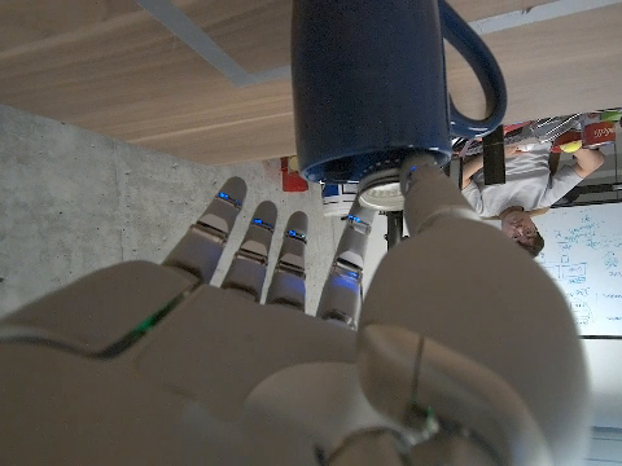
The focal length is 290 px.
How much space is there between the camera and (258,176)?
30.83 inches

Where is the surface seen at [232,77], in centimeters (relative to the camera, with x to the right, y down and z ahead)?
(-6.7, -12.7, 26.6)

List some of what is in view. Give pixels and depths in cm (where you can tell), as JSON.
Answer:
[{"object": "white bottle cap", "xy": [384, 194]}, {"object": "cup", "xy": [367, 78], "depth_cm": 12.1}]

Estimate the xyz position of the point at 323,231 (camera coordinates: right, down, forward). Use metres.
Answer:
(0.061, -0.007, 1.266)

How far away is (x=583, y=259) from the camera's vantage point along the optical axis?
1.616 m

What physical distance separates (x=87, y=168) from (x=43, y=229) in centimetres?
8.3

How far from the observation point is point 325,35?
13.1cm

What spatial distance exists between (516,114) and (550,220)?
1.784 meters

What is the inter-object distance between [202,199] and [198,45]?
1.239 ft

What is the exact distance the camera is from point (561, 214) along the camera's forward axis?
64.87 inches

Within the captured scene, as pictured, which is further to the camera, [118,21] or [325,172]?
[118,21]

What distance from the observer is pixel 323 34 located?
132 millimetres

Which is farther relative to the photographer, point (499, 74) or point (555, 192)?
point (555, 192)

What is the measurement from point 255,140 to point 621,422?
2834 mm

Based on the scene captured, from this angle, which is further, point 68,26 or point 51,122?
point 51,122

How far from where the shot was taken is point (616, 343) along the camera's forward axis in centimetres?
168.9

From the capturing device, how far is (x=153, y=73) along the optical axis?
258 mm

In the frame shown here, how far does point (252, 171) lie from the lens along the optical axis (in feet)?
2.477
